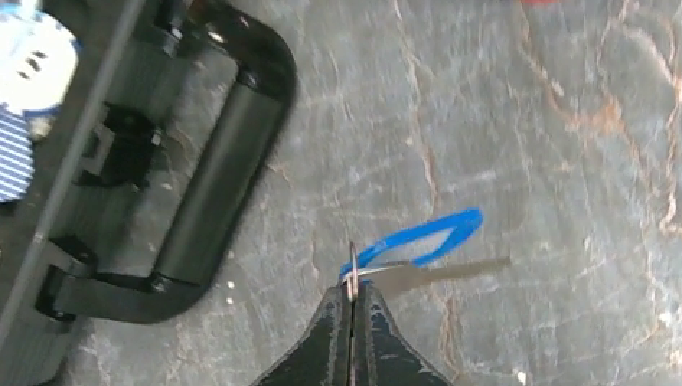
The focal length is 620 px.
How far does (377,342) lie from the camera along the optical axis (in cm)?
10.7

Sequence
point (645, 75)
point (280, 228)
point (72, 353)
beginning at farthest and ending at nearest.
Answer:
point (72, 353), point (280, 228), point (645, 75)

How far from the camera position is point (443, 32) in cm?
25.4

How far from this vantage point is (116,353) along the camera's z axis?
304 mm

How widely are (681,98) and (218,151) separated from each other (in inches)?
7.04

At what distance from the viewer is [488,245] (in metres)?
0.247

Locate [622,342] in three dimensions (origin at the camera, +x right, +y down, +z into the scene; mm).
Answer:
(107, 57, 230)

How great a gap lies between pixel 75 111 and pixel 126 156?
0.080ft

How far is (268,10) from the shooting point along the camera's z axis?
279mm

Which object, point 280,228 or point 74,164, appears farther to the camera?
point 280,228

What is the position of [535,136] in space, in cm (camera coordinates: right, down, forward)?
(7.6, -2.2, 24.2)

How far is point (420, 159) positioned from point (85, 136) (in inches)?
5.12

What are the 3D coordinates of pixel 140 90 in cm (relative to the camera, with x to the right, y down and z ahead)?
(-7.9, -4.1, 25.2)

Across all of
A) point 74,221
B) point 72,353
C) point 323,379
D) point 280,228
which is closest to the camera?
point 323,379

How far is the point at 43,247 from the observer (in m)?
0.244

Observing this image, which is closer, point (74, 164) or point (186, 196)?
point (74, 164)

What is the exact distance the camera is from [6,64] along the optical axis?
0.815 feet

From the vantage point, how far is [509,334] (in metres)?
0.243

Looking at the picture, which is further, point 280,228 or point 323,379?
point 280,228

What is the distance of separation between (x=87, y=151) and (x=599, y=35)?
0.198 metres

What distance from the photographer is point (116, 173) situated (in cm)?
24.3

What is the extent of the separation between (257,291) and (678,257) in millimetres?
172

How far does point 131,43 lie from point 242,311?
0.123m
